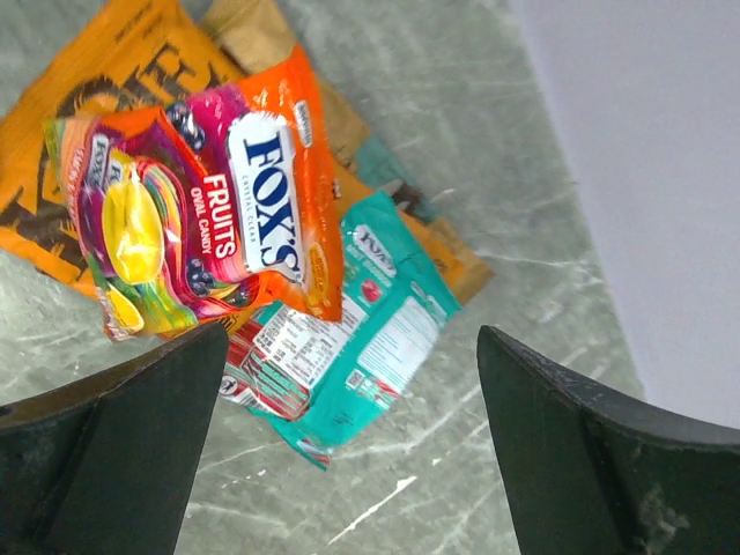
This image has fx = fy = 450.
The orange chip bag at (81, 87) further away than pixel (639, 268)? no
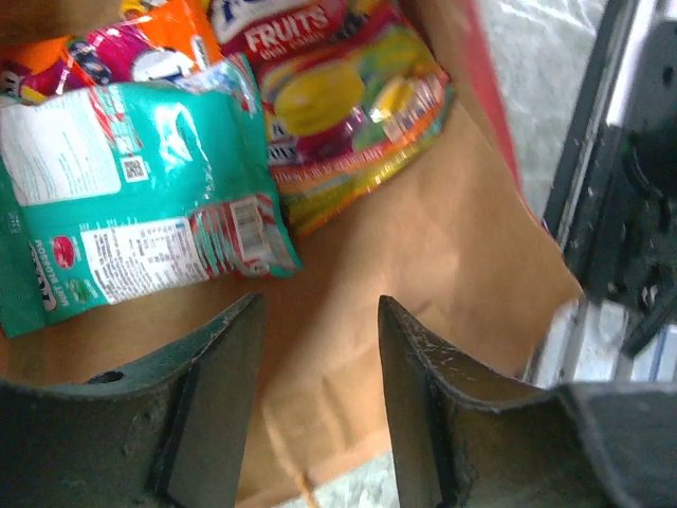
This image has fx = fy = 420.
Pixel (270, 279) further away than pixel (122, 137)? yes
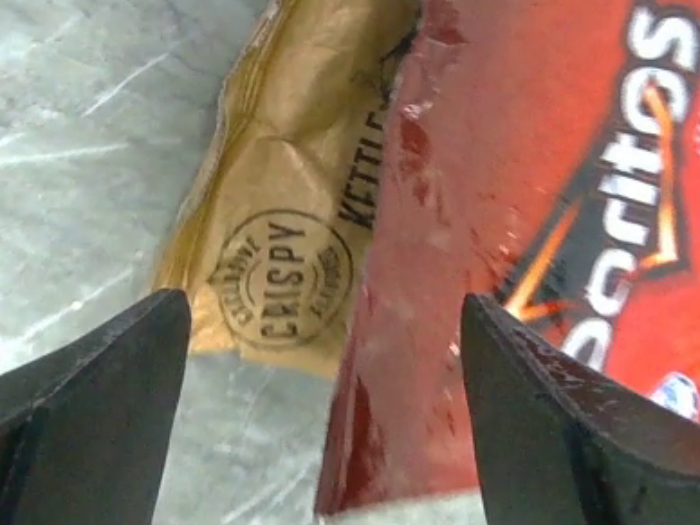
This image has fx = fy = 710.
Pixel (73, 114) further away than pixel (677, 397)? no
